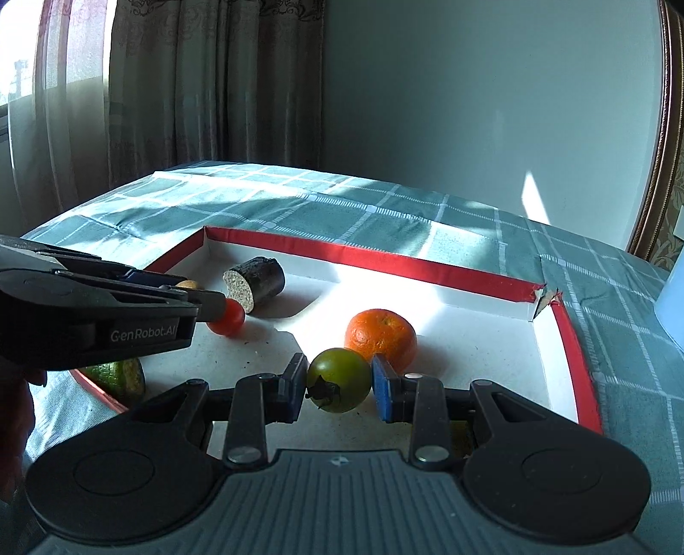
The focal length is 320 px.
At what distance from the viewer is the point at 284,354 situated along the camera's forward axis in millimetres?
201

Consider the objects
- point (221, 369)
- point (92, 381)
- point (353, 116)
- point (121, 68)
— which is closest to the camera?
point (92, 381)

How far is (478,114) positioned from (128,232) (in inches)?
38.74

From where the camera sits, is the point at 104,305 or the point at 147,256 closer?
the point at 104,305

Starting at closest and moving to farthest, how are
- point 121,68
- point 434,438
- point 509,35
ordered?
point 434,438 → point 121,68 → point 509,35

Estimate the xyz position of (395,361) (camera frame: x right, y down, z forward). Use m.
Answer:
(0.032, 0.043, 0.176)

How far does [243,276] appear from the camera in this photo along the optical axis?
0.21m

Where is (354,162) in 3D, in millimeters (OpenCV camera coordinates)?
(60, -486, 1204)

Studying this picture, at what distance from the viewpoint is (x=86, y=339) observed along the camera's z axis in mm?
69

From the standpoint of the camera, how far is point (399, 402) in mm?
91

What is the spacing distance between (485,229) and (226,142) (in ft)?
2.92

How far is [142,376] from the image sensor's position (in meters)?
0.16

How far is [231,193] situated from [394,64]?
0.87 m

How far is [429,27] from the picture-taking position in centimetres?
78.3

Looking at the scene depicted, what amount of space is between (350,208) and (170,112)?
28.67 inches

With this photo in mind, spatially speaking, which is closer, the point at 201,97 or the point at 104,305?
the point at 104,305

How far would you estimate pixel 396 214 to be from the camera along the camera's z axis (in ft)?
1.34

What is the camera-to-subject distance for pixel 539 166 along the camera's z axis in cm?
78.1

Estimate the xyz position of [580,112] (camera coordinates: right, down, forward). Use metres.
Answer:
(0.695, -0.496, 0.620)

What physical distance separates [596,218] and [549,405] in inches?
34.59

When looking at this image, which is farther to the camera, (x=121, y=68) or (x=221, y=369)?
(x=121, y=68)

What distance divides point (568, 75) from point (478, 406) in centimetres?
103.2

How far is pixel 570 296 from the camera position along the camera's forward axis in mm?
280
